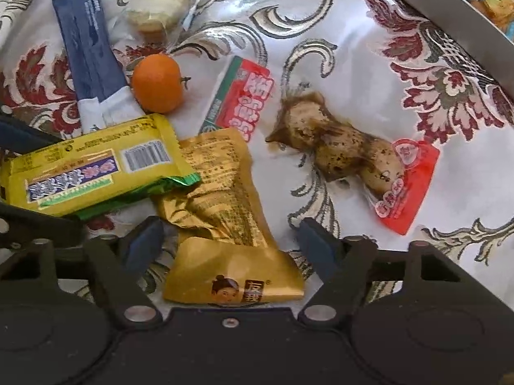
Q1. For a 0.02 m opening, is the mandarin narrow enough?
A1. No

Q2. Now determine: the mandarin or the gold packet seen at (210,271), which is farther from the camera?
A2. The mandarin

